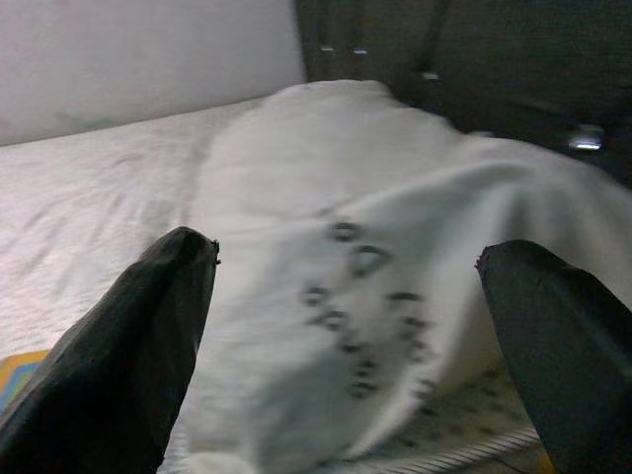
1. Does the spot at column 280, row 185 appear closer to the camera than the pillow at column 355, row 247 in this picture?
No
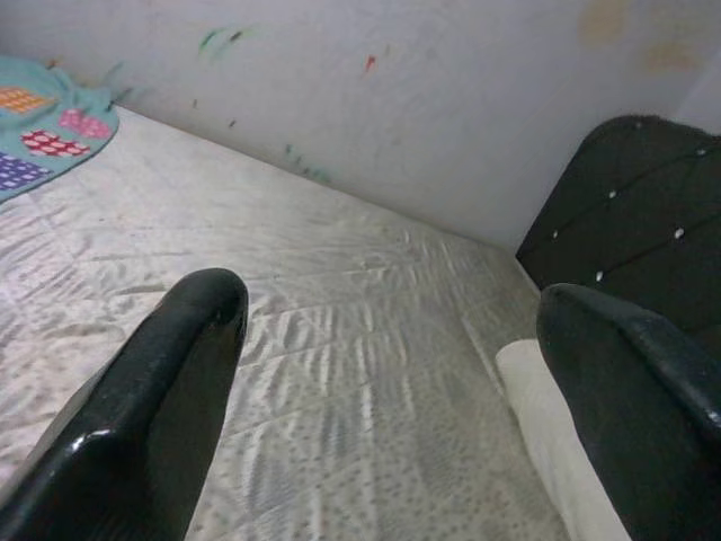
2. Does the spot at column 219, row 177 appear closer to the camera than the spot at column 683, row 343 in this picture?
No
